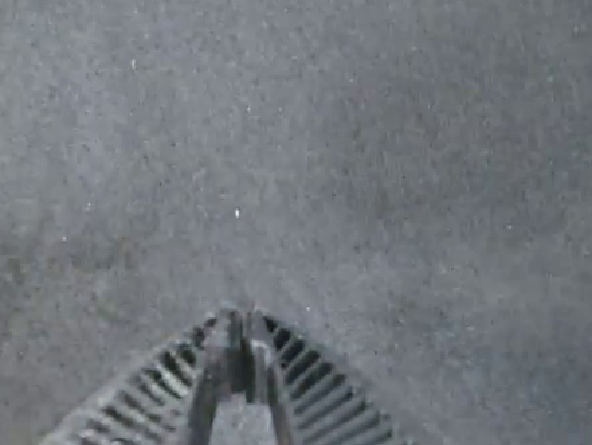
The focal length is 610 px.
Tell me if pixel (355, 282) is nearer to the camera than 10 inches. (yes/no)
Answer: Yes.
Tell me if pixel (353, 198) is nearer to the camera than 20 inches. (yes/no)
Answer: Yes.
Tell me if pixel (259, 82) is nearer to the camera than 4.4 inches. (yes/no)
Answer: No.
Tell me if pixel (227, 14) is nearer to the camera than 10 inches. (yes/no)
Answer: Yes.
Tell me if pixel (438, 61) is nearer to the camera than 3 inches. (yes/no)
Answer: No.
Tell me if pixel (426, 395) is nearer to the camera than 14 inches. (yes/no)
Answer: Yes.
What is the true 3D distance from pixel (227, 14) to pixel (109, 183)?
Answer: 2.1 inches.
